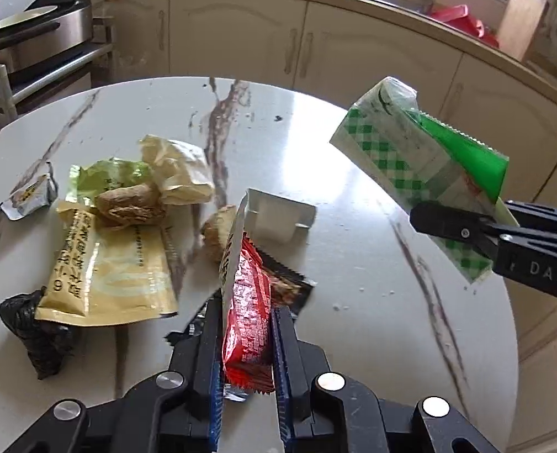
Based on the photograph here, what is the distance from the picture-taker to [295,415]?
0.231 ft

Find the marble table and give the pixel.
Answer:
(355, 172)

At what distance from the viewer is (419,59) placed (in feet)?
2.601

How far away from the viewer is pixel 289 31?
0.853 metres

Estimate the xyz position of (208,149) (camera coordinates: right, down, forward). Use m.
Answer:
(-0.067, -0.075, 0.333)

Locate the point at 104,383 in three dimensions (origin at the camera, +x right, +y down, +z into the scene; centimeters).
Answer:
(-9.6, 9.0, 16.8)

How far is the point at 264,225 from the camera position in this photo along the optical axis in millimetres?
253

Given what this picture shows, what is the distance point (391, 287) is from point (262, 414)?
0.428 ft

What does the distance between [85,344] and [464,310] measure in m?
0.268

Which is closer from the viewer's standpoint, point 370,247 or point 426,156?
point 426,156

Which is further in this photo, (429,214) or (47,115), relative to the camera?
(47,115)

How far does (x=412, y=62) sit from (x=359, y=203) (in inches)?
27.60

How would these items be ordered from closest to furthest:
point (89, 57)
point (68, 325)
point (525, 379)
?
point (68, 325)
point (525, 379)
point (89, 57)

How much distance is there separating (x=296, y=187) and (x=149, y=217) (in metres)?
0.132

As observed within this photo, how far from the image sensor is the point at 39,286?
200mm

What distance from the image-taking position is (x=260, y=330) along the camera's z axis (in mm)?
110

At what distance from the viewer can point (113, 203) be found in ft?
0.725

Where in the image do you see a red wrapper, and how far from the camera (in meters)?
(247, 316), 0.113 meters

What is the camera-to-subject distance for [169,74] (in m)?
1.027
